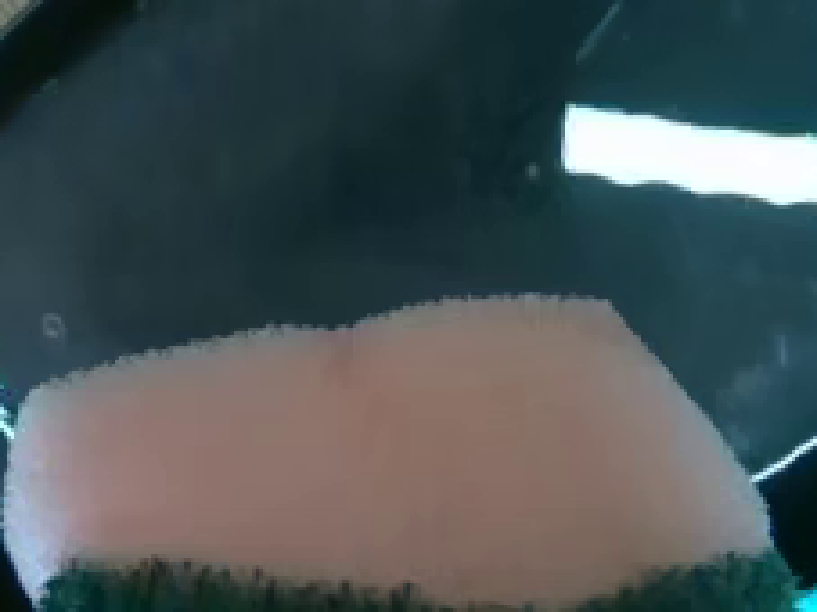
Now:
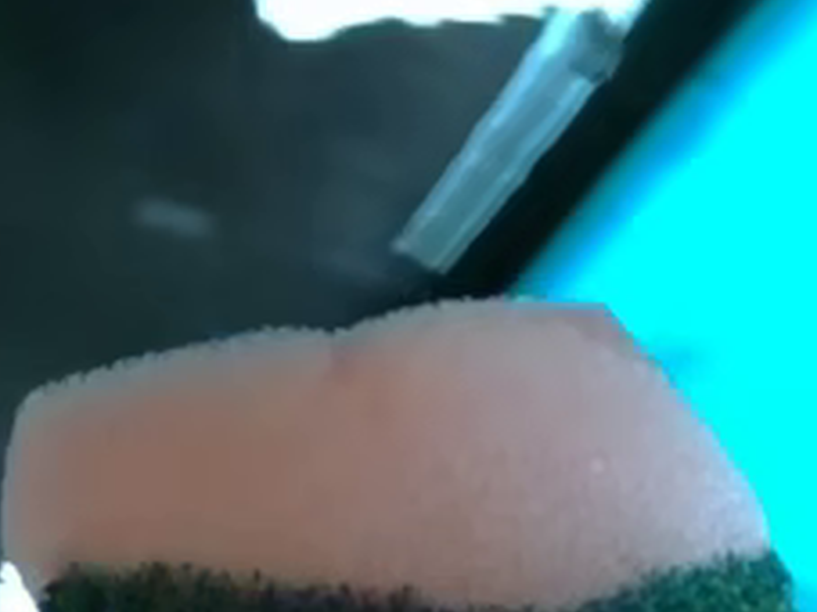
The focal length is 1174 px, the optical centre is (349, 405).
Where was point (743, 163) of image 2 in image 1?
out of view
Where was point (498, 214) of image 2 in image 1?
out of view
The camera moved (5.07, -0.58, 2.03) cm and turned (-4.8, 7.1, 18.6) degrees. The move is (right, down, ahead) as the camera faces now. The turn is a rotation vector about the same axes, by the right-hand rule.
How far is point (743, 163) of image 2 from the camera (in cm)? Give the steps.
Match in image 1: out of view, so can't triangulate
Depth by eye ≈ 26.1 cm
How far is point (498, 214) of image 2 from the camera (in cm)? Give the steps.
Match in image 1: out of view, so can't triangulate
Depth by eye ≈ 25.7 cm
